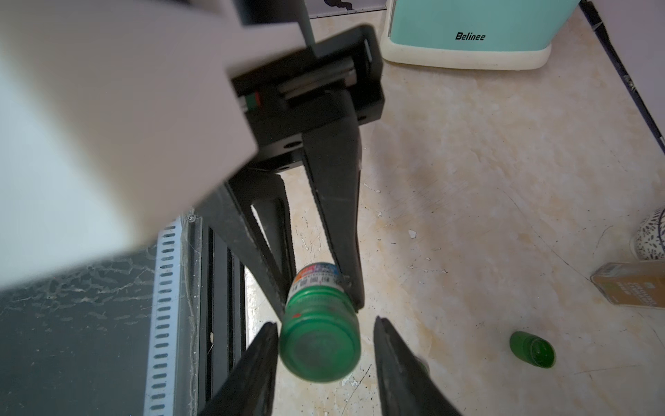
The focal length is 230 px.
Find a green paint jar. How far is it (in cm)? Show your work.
Location: (319, 337)
Opposite edges: (282, 325), (357, 320)
Size in pixels = √((357 − 282)² + (325 − 320)²) = 75 px
Actual size ≈ 3.0 cm
Depth = focal length × actual size ÷ size in pixels = 230 × 3.0 ÷ 75 = 9.2 cm
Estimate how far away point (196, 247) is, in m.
0.361
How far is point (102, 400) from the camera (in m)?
0.307
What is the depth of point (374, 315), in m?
0.328
